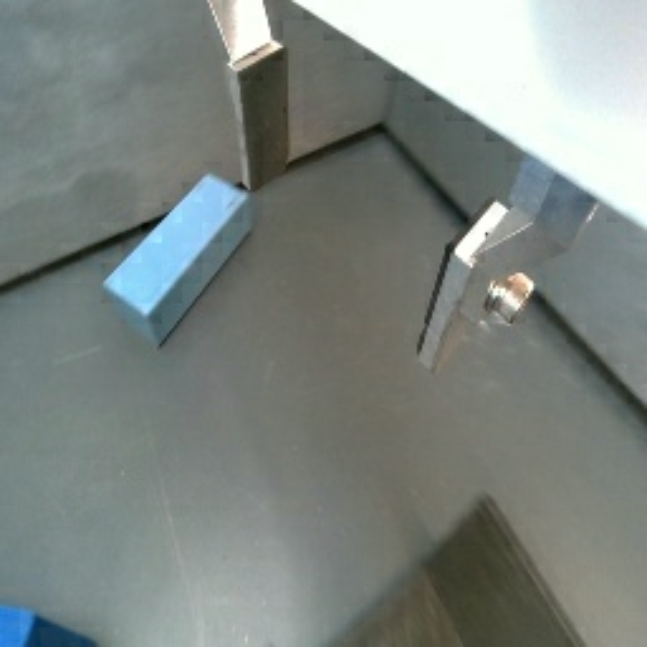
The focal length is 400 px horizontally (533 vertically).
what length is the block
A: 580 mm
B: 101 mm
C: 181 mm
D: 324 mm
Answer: B
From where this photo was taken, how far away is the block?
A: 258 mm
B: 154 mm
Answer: A
